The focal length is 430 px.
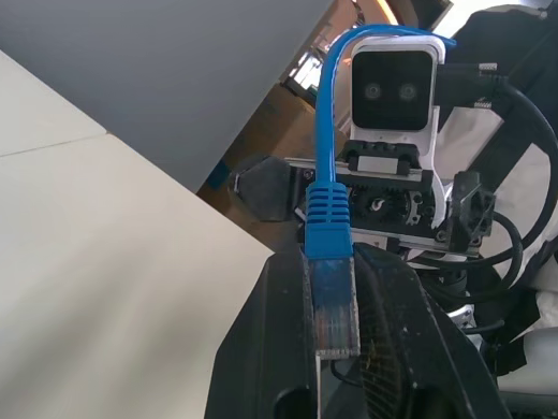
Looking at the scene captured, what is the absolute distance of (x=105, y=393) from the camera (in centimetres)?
27.6

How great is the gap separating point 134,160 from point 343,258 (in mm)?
531

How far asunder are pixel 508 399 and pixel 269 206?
25.2cm

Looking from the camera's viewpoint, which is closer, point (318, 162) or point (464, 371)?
point (464, 371)

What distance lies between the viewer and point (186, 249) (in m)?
0.479

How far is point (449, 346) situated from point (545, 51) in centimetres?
90.4

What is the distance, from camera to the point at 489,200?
198 millimetres

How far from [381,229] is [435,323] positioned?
0.428 feet

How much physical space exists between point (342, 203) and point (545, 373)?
29.4 centimetres

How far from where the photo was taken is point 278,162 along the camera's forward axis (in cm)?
20.9

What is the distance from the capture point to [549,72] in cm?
75.8

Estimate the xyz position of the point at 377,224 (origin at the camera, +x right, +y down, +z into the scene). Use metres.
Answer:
(0.046, 0.007, 0.196)

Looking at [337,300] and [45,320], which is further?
[45,320]

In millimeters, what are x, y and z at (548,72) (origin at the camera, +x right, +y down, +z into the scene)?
(497, -253, 758)

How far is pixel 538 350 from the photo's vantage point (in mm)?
308

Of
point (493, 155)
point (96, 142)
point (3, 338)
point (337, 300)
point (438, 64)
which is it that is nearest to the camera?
point (337, 300)

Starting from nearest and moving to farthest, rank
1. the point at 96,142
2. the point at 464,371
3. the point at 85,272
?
the point at 464,371 < the point at 85,272 < the point at 96,142

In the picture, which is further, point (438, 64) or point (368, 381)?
point (438, 64)

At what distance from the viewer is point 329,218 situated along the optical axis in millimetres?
96

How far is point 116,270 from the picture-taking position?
0.374 m

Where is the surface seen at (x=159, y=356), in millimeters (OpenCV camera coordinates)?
(-93, 115, 330)

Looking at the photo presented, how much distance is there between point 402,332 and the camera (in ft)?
0.215

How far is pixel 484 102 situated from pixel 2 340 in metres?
0.301
